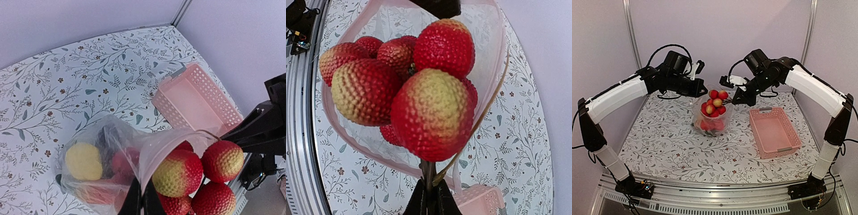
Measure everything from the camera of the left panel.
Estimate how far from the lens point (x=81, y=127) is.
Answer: 37.2 centimeters
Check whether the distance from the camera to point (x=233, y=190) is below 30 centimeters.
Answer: no
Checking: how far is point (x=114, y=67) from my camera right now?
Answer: 48.2 centimeters
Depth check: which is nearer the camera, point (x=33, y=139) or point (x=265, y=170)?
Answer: point (x=33, y=139)
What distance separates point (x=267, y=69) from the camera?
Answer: 47.3 centimeters
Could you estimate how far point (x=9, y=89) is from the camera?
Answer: 33.6 centimeters
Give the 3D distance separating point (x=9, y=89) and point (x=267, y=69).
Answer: 93.8 centimeters
